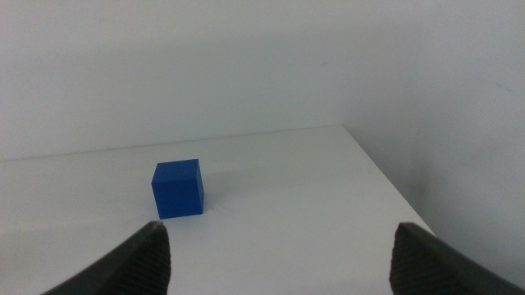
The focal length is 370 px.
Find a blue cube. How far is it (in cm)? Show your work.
Location: (177, 180)
Edge pixels: (174, 162), (181, 215)
Size in the image = sqrt((181 - 174)**2 + (215 - 162)**2) = 53 px
Actual size ~ 6.7 cm
Depth = focal length * actual size / size in the image = 370 * 6.7 / 53 = 46.8 cm
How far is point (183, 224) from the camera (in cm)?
43.5
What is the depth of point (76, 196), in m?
0.52
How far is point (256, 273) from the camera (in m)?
0.35
